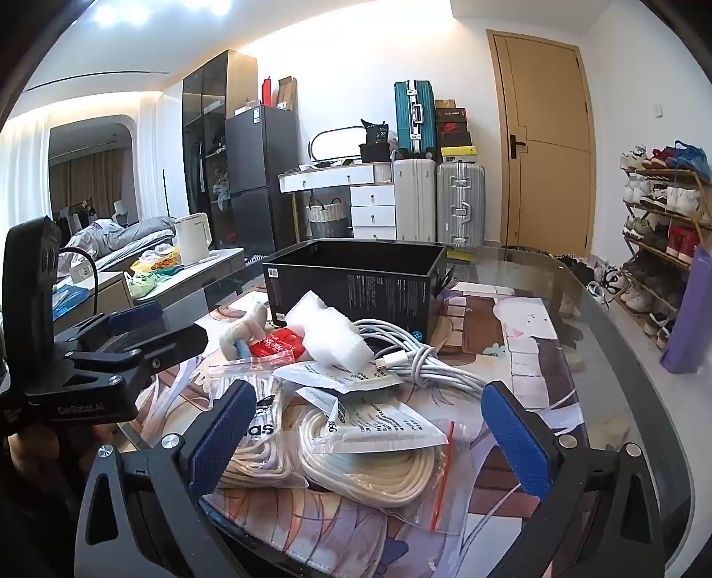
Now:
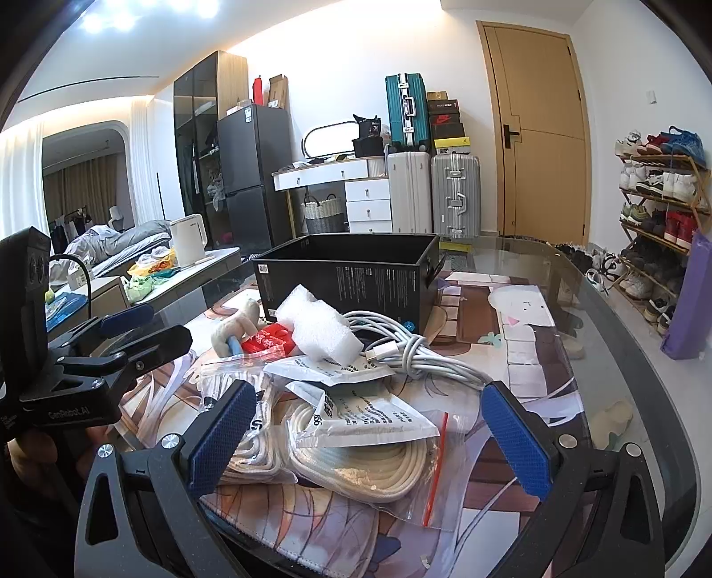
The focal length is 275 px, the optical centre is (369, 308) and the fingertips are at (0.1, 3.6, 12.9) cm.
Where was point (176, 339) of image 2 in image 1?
[193, 339]
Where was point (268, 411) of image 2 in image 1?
[279, 415]
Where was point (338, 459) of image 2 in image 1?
[349, 464]
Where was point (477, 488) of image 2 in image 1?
[482, 495]
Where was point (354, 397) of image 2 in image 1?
[364, 405]
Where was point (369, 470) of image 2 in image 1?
[378, 476]
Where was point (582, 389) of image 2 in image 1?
[582, 401]
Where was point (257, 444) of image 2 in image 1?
[268, 448]
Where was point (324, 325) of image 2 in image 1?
[335, 332]
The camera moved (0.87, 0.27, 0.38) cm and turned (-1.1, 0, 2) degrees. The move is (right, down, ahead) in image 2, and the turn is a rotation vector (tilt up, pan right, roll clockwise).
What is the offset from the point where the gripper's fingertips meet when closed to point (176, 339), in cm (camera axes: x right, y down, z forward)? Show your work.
In image 1: (193, 339)
Lens distortion: too large to triangulate
Depth ≈ 13.3 cm
Right of the camera ≈ -11.5 cm
Down from the camera ≈ 1.9 cm
Offset = (right, down, depth) - fingertips = (-11.5, 1.9, 13.3) - (0.1, 3.6, 12.9) = (-11.6, -1.7, 0.4) cm
Would the fingertips close on that exact spot? no
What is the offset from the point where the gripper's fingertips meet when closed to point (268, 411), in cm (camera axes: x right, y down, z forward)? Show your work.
In image 1: (279, 415)
Lens distortion: too large to triangulate
Depth ≈ 16.0 cm
Right of the camera ≈ -6.5 cm
Down from the camera ≈ 6.7 cm
Offset = (right, down, depth) - fingertips = (-6.5, 6.7, 16.0) - (0.1, 3.6, 12.9) = (-6.6, 3.1, 3.1) cm
Would the fingertips close on that exact spot? no
